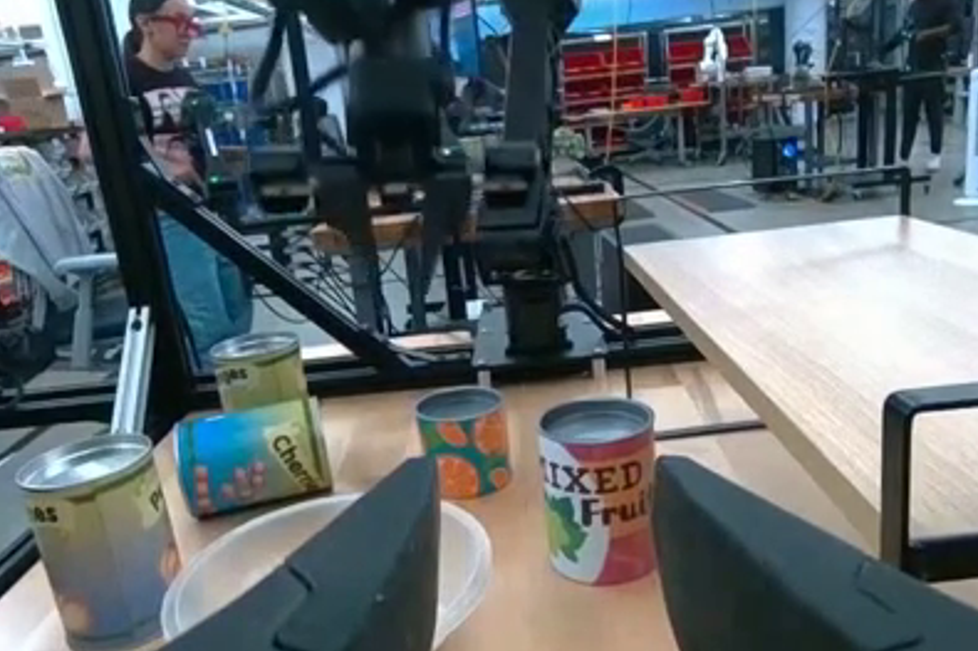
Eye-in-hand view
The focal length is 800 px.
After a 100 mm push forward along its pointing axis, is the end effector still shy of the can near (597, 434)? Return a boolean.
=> true
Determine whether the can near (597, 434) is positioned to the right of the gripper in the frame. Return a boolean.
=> true
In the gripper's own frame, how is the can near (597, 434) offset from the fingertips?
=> right 50 mm, down 130 mm, forward 289 mm
